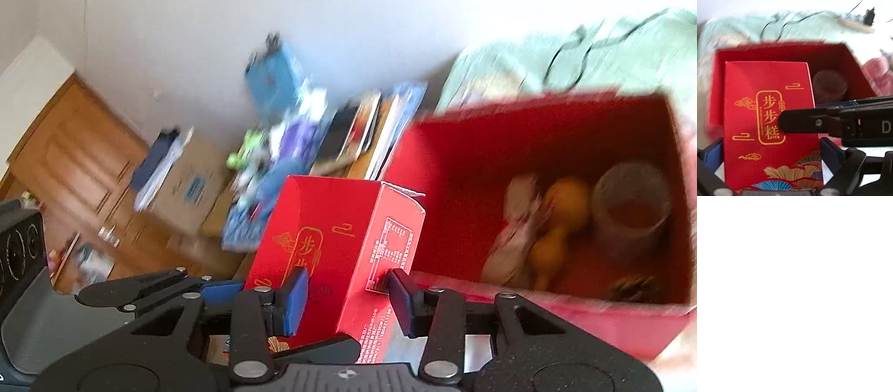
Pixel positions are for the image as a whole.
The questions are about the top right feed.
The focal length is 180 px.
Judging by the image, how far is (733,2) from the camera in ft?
2.01

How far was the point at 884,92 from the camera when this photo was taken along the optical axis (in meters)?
0.40

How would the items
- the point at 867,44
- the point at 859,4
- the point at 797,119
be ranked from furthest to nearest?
the point at 859,4, the point at 867,44, the point at 797,119

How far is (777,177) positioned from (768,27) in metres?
0.61

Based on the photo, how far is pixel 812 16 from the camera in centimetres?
72.7

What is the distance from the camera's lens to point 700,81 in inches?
17.25

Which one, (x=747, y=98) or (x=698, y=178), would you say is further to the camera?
(x=747, y=98)

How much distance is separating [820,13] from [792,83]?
0.71 m

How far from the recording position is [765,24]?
2.115 ft

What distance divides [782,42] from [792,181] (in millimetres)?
296

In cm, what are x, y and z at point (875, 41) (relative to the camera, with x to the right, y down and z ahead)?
(33.2, -22.6, 66.7)

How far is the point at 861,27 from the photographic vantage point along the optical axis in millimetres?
683

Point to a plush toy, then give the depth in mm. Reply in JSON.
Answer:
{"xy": [892, 74], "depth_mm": 397}

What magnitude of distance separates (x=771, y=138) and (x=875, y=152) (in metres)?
0.32

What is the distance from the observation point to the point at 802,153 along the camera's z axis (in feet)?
0.43

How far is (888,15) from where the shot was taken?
85.7 centimetres

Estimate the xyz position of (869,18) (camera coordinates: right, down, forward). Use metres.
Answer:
(0.309, -0.315, 0.638)

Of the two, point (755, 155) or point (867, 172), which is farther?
point (755, 155)
